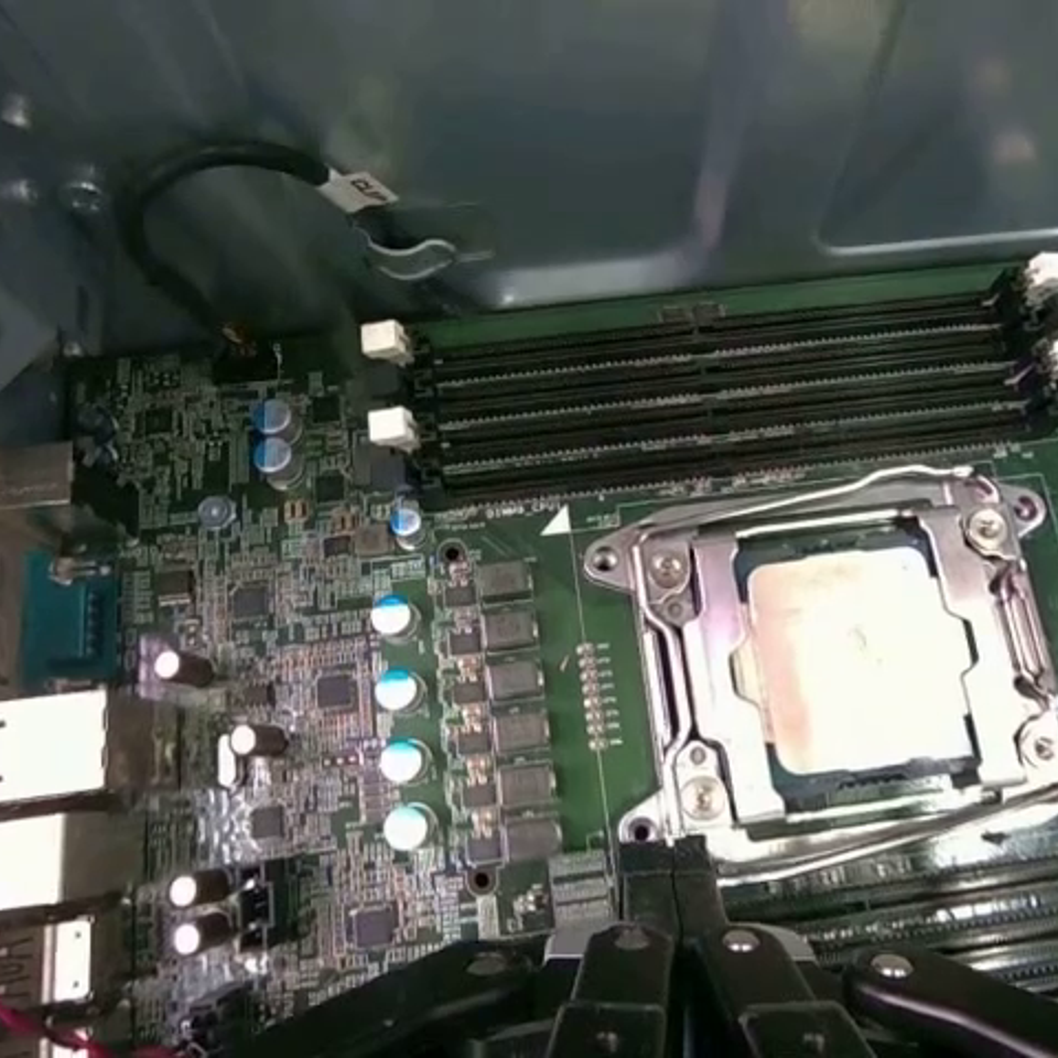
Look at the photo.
Horizontal move in the image needed to bring the pale silver-beige square cpu seen at column 856, row 655 to the green motherboard seen at column 355, row 640: left.
Horizontally in the image, the thin silver metal cpu cover seen at column 675, row 673 is, relative to the green motherboard seen at column 355, row 640, to the right.
